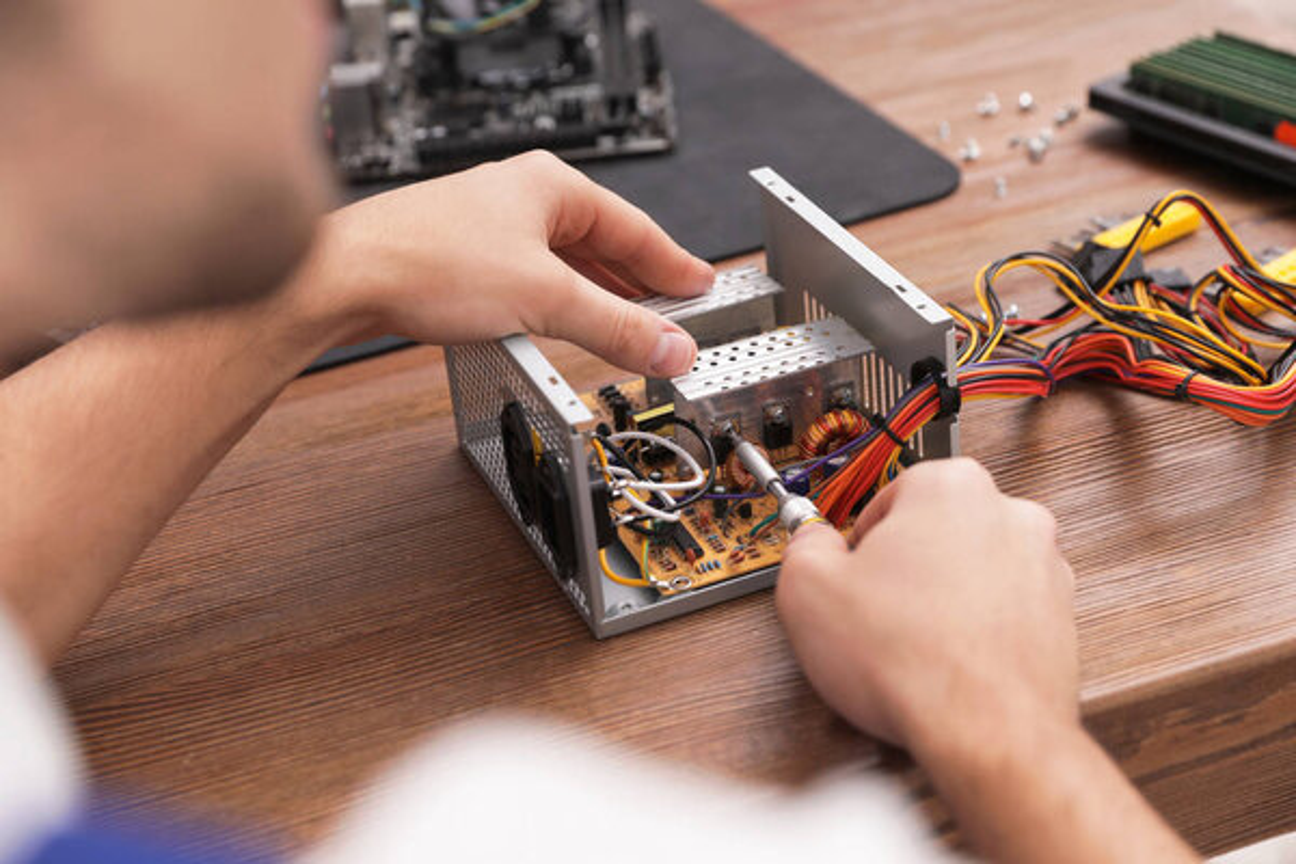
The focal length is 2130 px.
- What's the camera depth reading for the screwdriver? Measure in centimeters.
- 65.6 cm.
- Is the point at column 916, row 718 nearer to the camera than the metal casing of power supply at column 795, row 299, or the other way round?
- The point at column 916, row 718.
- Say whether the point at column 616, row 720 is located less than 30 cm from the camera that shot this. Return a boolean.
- False
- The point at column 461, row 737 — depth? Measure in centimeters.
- 62.1 cm.
